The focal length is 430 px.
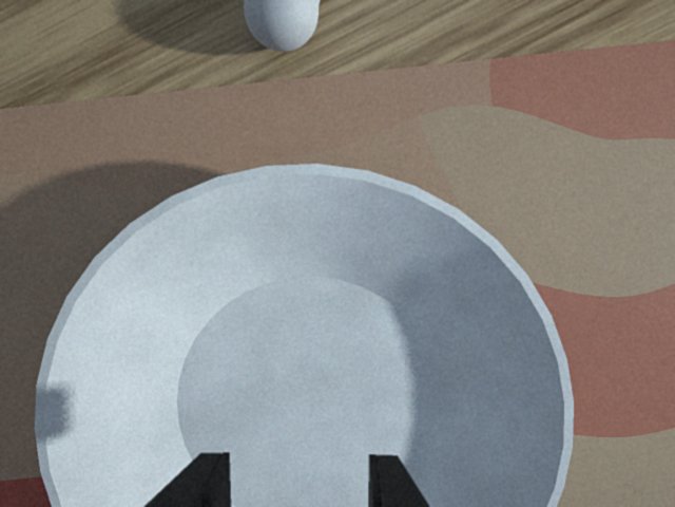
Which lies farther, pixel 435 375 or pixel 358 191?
pixel 435 375

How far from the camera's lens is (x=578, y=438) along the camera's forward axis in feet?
0.537

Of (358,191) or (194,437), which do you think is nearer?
(358,191)

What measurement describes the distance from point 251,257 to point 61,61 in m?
0.092

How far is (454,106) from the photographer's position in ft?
0.484

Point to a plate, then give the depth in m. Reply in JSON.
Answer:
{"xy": [305, 351], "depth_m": 0.153}

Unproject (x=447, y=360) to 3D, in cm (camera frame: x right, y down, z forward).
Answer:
(3.9, 3.8, 15.3)

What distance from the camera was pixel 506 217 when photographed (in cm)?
15.3

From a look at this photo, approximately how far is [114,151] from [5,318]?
0.073 metres

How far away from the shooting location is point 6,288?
153mm

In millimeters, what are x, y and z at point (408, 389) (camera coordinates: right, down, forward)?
(26, 49, 156)

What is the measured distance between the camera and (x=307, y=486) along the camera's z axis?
160mm

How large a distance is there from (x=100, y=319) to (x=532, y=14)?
0.173 m

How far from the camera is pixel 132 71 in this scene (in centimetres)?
14.5

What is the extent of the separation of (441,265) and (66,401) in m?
0.127

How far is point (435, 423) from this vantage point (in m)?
0.158

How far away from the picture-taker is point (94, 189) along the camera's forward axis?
14.9 centimetres
